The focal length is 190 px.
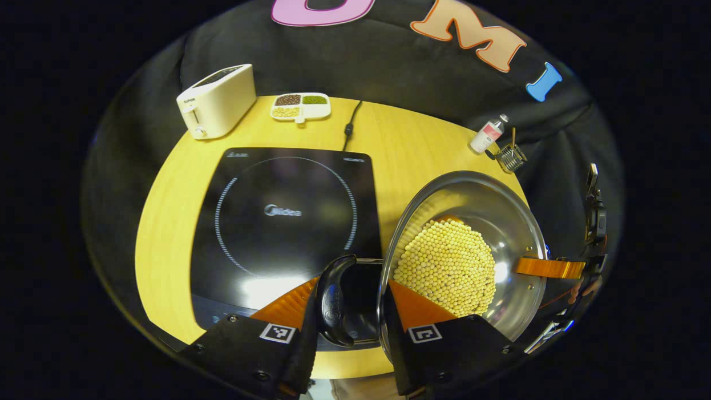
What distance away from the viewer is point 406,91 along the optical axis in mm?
431

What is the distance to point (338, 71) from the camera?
377 mm

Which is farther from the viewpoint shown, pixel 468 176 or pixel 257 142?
pixel 257 142

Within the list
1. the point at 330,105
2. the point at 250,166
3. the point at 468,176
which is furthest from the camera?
the point at 330,105

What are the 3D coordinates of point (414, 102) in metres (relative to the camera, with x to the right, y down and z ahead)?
(0.183, -0.345, 0.469)

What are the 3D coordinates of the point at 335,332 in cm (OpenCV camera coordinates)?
(-1.3, 10.1, 9.1)

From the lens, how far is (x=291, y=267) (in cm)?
20.4

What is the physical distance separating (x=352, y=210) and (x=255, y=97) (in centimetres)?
47.4

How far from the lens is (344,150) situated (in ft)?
1.200

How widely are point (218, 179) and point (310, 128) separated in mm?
242

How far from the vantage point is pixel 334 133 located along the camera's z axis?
389 mm

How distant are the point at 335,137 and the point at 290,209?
0.228 metres

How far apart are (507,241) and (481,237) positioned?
0.177 feet

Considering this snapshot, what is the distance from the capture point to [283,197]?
0.824ft

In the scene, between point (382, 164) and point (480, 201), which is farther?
point (382, 164)

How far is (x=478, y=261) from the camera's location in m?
0.213

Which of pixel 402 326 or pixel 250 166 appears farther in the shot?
pixel 250 166

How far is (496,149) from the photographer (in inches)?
22.17

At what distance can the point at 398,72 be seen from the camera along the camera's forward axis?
371 mm

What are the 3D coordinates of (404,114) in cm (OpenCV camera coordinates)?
(15.0, -29.8, 49.0)

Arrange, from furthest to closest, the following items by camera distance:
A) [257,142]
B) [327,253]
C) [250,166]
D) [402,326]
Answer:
[257,142] → [250,166] → [327,253] → [402,326]

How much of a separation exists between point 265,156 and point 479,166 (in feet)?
1.841

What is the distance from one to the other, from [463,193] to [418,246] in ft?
0.318
